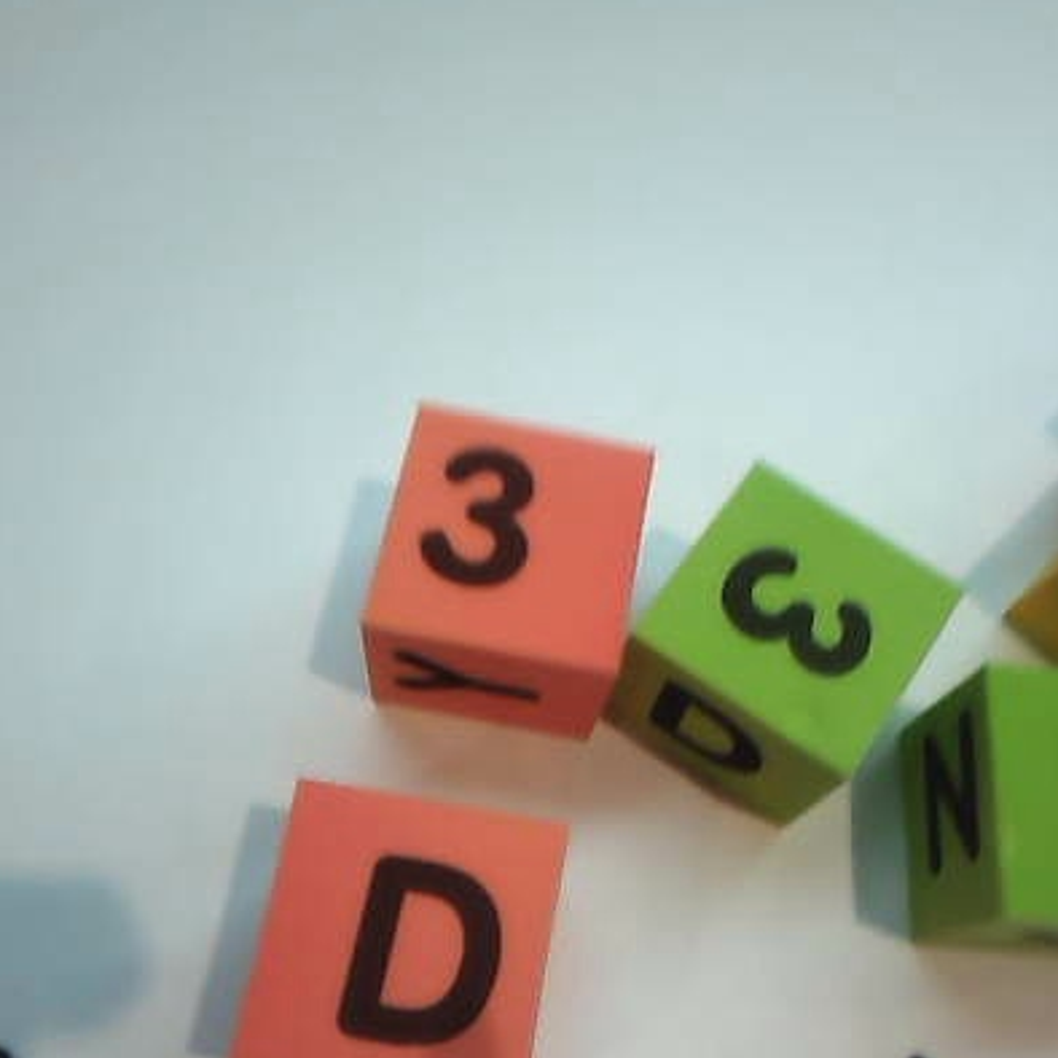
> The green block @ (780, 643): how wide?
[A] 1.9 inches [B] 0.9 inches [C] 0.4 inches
A
